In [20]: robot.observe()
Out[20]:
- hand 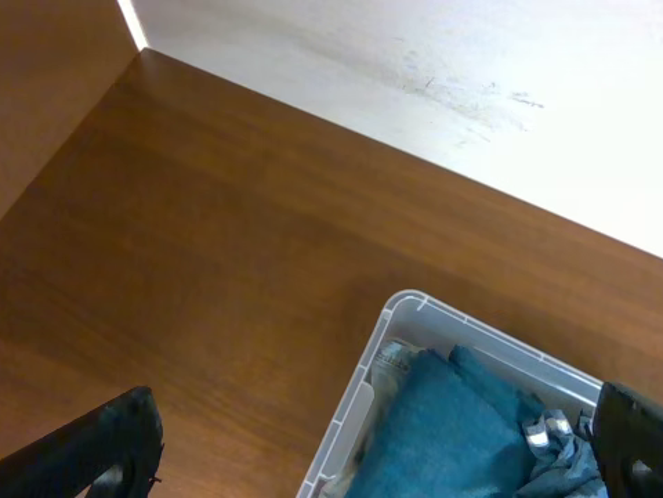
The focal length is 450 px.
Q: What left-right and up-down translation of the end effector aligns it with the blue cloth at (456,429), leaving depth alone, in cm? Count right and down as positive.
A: (6.7, 25.5)
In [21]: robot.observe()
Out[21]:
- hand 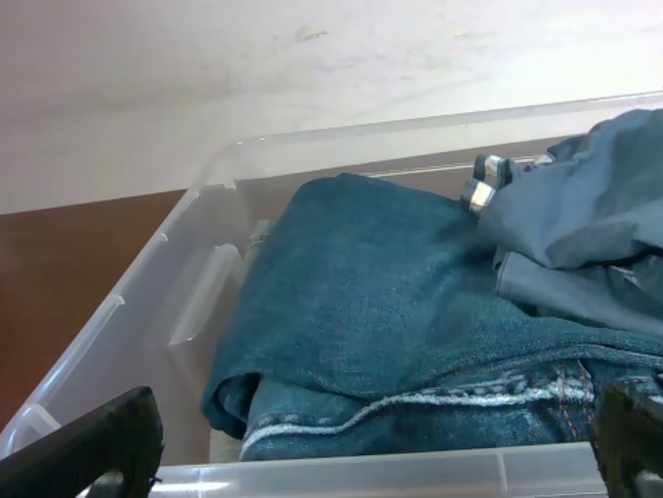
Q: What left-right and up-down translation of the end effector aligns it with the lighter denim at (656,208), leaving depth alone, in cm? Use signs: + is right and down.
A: (12.5, -0.1)
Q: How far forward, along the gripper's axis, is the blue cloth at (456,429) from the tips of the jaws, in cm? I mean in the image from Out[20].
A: 22.7
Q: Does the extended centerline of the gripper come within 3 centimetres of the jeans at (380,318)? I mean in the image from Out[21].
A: No.
